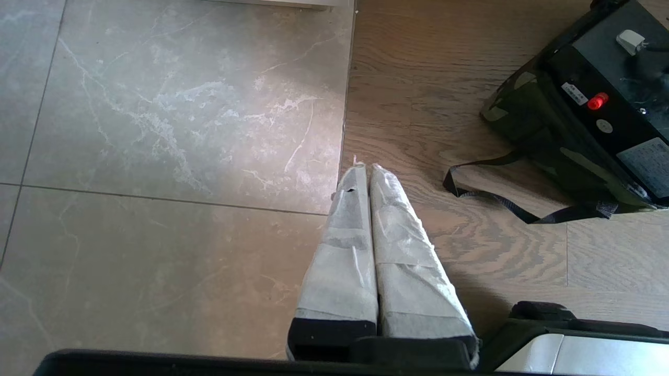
does the camouflage bag located at 528,112 sit further than 30in away from the lens
(yes/no)
No
does the point at 196,97 sit further than 51in away from the lens
(yes/no)
No
does the point at 492,297 sit further than 10in away from the lens
(yes/no)
Yes
does the point at 583,244 sit further than 57in away from the lens
(yes/no)
No
does the point at 318,45 sit further than 42in away from the lens
(yes/no)
No
does the point at 187,223 sit further than 10in away from the lens
(yes/no)
Yes
The camouflage bag located at 528,112 from the point at 583,244, distance in inches?
~11.0in
For this image, determine the depth of the point at 588,297. [inches]
~24.1in
